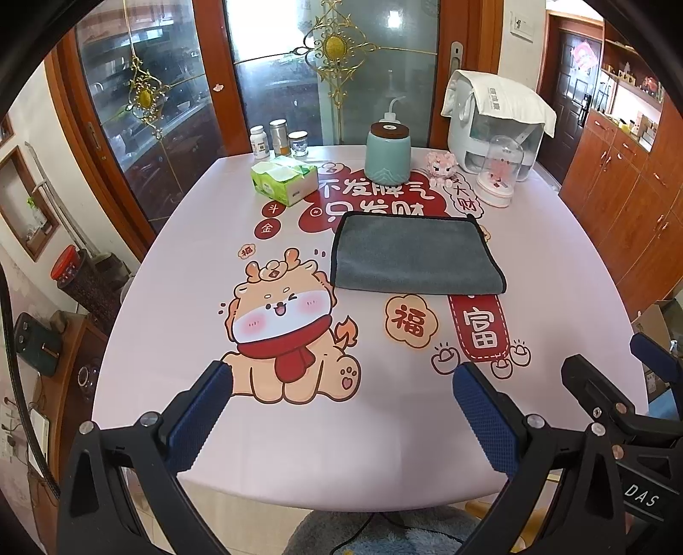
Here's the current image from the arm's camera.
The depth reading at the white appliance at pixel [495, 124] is 0.505 meters.
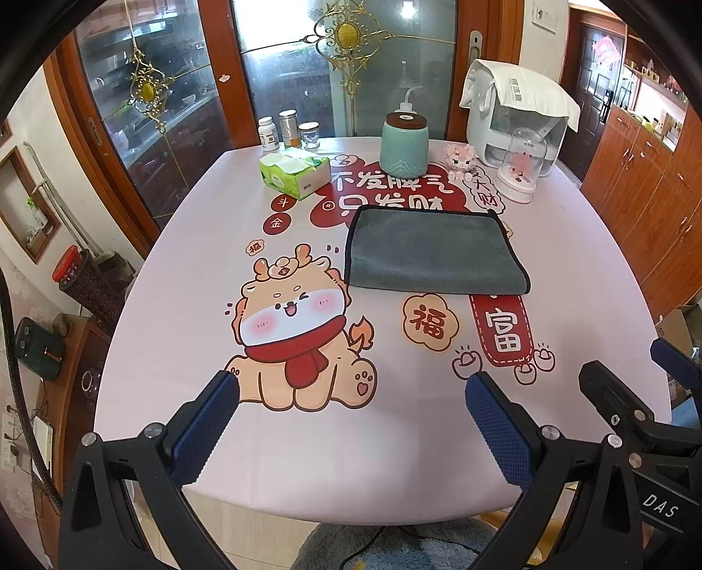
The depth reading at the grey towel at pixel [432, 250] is 0.427 meters.
